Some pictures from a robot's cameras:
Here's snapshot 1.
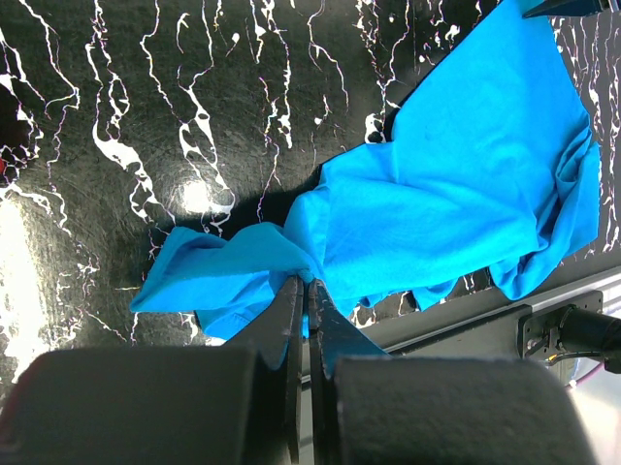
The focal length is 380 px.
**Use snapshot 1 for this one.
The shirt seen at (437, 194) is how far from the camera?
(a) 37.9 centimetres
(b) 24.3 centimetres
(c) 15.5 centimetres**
(a) 37.9 centimetres

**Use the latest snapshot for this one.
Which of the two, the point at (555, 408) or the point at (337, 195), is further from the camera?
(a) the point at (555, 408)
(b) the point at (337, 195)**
(b) the point at (337, 195)

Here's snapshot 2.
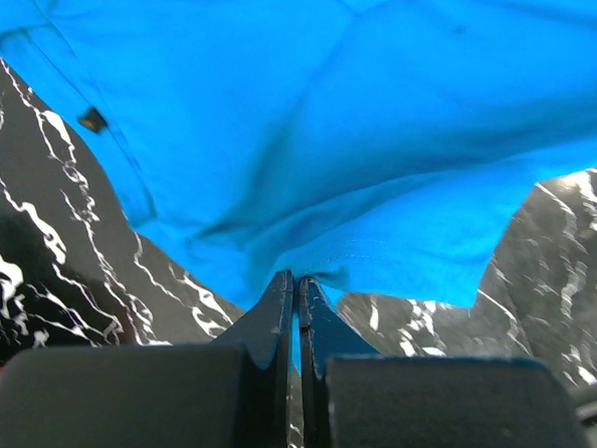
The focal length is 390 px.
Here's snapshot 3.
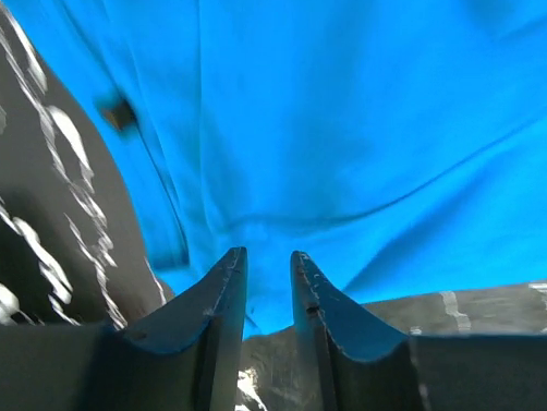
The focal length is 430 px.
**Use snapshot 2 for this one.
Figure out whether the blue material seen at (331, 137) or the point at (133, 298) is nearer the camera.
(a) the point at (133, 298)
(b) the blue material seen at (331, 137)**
(b) the blue material seen at (331, 137)

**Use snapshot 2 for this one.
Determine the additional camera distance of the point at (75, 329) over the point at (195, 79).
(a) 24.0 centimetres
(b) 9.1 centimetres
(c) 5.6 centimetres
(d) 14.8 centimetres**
(c) 5.6 centimetres

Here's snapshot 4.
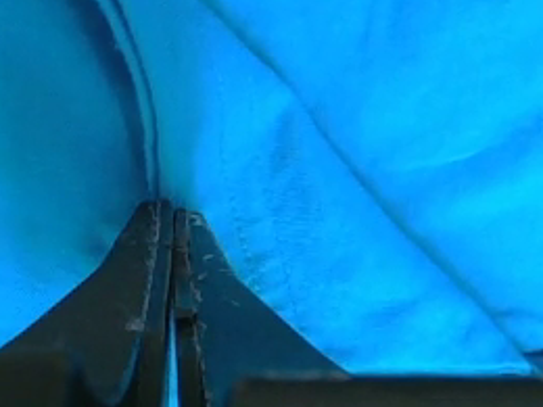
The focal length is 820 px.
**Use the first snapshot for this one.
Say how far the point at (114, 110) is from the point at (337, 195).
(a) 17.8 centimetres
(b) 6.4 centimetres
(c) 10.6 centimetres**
(a) 17.8 centimetres

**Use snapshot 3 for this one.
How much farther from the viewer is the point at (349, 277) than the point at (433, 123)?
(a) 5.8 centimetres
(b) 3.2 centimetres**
(b) 3.2 centimetres

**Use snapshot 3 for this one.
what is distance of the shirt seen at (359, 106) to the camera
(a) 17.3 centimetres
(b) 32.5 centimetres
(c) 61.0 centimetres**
(a) 17.3 centimetres

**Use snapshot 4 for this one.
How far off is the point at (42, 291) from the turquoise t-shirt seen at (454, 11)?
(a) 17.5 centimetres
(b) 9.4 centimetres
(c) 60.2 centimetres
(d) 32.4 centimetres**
(b) 9.4 centimetres

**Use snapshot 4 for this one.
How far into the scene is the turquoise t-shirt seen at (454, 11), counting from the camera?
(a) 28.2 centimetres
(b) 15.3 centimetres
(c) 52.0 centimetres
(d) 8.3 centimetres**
(b) 15.3 centimetres

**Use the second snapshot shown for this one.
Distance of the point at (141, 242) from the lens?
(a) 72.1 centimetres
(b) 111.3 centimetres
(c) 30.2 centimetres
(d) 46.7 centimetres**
(c) 30.2 centimetres

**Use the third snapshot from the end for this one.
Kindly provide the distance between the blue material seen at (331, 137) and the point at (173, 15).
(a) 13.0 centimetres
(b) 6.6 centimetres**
(a) 13.0 centimetres

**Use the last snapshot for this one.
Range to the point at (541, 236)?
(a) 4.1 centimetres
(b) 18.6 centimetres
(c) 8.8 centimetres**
(b) 18.6 centimetres

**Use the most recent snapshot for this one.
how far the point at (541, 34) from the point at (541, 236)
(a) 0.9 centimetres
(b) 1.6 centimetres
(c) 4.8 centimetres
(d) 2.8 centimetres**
(c) 4.8 centimetres

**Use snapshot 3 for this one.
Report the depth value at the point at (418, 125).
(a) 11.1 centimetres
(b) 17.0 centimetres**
(b) 17.0 centimetres

